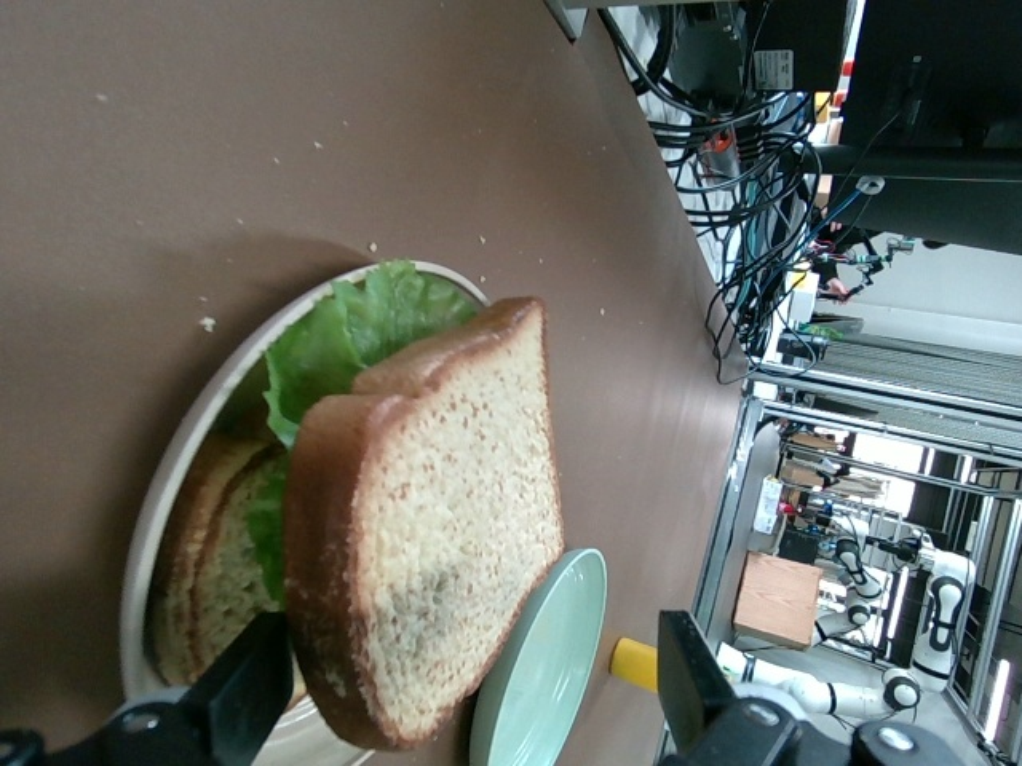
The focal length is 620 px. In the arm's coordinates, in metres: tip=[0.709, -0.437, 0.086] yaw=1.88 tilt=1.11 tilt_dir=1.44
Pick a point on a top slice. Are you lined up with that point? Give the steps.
Top slice: pixel (431, 527)
Where the gripper would land, going straight down: (447, 610)
Error right in the image ≈ 0.001 m
Error up in the image ≈ 0.027 m
Image right, in the arm's axes = (cos(yaw), sin(yaw)) = (cos(1.88), sin(1.88)) = (-0.304, 0.953)
Image up, in the arm's axes = (-sin(yaw), cos(yaw)) = (-0.953, -0.304)
Move = error right × image right + error up × image up = 0.001 × (-0.304, 0.953) + 0.027 × (-0.953, -0.304) = (-0.026, -0.007) m
New position = tip + move = (0.709, -0.437) + (-0.026, -0.007) = (0.683, -0.444) m
Length of the move = √((-0.026)² + (-0.007)²) = 0.027 m
Lined up (within 0.02 m)? 0.027 ≥ 0.02, so no
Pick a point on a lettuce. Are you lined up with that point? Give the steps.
Lettuce: pixel (352, 335)
Where the gripper would land, going straight down: (447, 610)
Error right in the image ≈ 0.034 m, ignoring height (the point only appears left of the landing spot because of the viewpoint)
Error up in the image ≈ 0.058 m
Image right, in the arm's axes = (cos(yaw), sin(yaw)) = (cos(1.88), sin(1.88)) = (-0.304, 0.953)
Image up, in the arm's axes = (-sin(yaw), cos(yaw)) = (-0.953, -0.304)
Move = error right × image right + error up × image up = 0.034 × (-0.304, 0.953) + 0.058 × (-0.953, -0.304) = (-0.066, 0.015) m
New position = tip + move = (0.709, -0.437) + (-0.066, 0.015) = (0.643, -0.422) m
Length of the move = √((-0.066)² + 0.015²) = 0.068 m
Lined up (within 0.02 m)? 0.068 ≥ 0.02, so no
